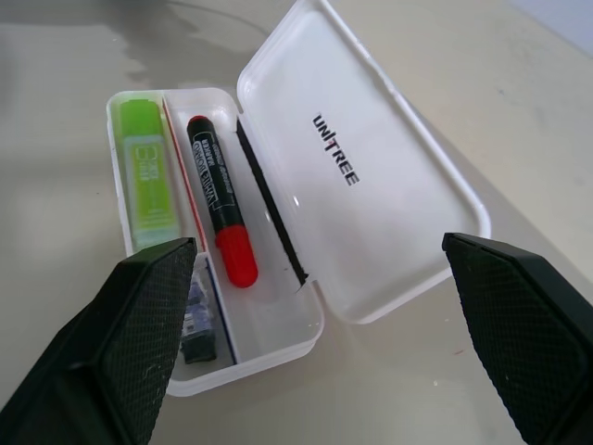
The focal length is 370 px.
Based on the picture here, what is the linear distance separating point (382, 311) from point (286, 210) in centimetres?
8.8

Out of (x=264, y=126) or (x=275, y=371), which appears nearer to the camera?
(x=275, y=371)

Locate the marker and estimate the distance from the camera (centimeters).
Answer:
(219, 199), 22.4 centimeters

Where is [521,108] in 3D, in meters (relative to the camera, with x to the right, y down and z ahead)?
(0.257, -0.127, 0.405)

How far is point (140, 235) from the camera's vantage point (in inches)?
8.04

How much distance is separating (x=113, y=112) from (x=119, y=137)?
0.023 metres

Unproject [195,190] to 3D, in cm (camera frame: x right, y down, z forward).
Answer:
(-6.4, -2.1, 24.2)

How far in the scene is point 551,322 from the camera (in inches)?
2.45

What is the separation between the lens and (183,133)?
0.269m

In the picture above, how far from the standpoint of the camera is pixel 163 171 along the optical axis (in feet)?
0.746

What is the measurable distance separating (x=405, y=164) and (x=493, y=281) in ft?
0.351

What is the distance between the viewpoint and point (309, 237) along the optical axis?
21.6cm

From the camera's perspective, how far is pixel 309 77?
0.760ft

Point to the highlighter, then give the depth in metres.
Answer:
(147, 175), 0.222 metres

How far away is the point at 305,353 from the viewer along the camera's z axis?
0.620 feet

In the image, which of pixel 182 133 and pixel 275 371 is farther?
pixel 182 133

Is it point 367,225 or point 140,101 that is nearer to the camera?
point 367,225

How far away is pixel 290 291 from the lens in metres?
0.212

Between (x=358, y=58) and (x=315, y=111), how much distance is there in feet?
0.127
